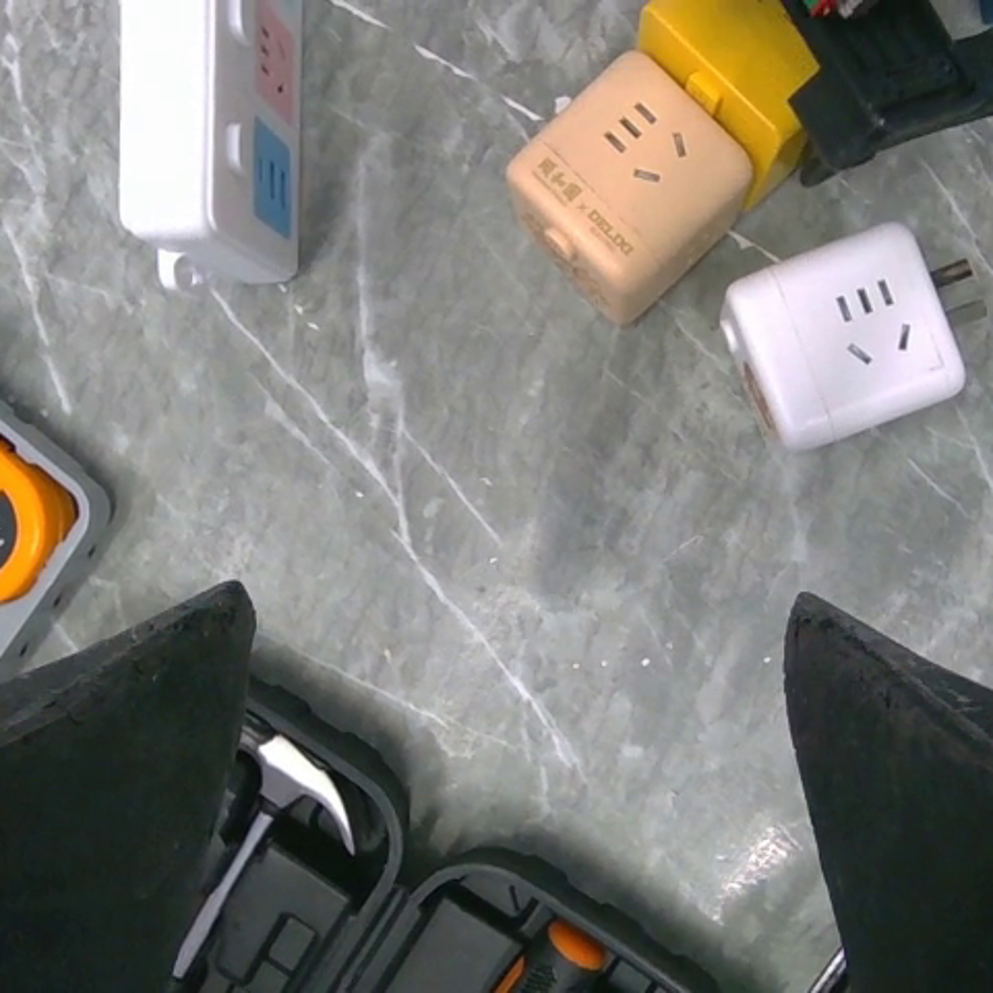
Q: From the wrist camera's view, toward which side should the blue cube socket at [274, 181] be moved to get in line with the gripper?
A: right
Q: would sliding the beige cube plug adapter at [632, 170] to the right take it further from the gripper? Return a boolean.
A: True
Q: From the camera's view, is my hand to the left of the white power strip at [205, 52]? Return a boolean.
A: False
